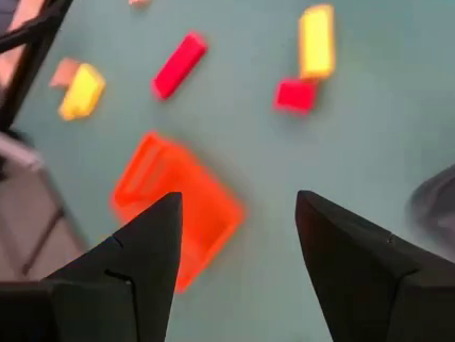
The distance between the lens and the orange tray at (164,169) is 45.6cm.
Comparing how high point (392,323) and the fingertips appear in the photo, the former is lower.
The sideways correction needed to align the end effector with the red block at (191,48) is 4.0cm to the left.
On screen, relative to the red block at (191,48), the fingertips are lower.
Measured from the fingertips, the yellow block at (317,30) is 27.0cm away.
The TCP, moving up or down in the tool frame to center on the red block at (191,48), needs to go 2.6cm up.
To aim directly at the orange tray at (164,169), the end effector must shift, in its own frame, down.
